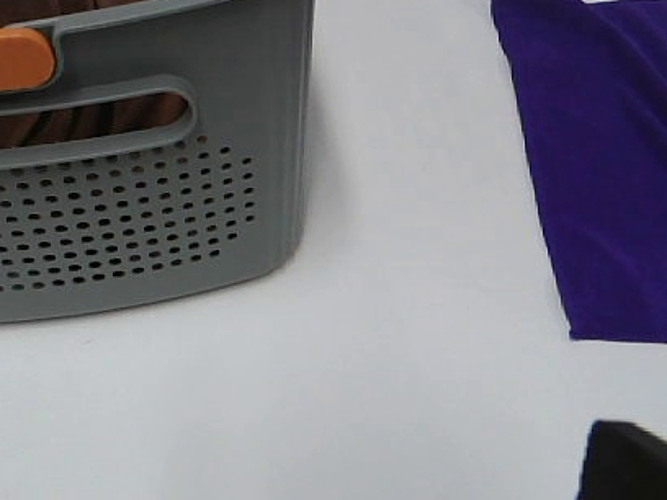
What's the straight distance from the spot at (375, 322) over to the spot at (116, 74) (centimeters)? 20.8
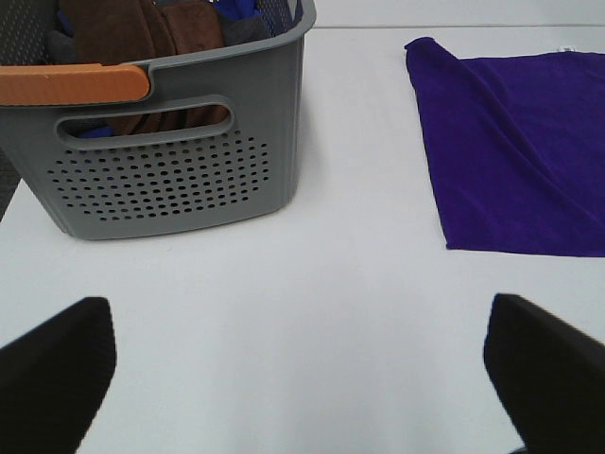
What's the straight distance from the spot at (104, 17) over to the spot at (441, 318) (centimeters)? 39.4
